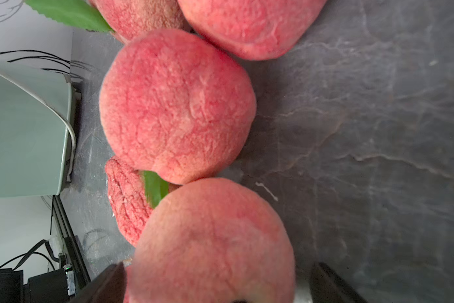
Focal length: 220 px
> If the camera rolled a half turn around its lens axis, which side of the image would the green leaf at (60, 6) be on, left or right?
right
> With fake shallow focus locked on the nearest part of the scene, which of the peach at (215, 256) or the green leaf would look crisper?
the peach
> To check whether a tray fits between them, you run a ruler from the green leaf toward the peach. Which way in the picture does it point, right or left?
right
> If a portrait-mode effect kept the foreground crisp and blurred the background, which of the peach or the green leaf would end up blurrier?
the green leaf
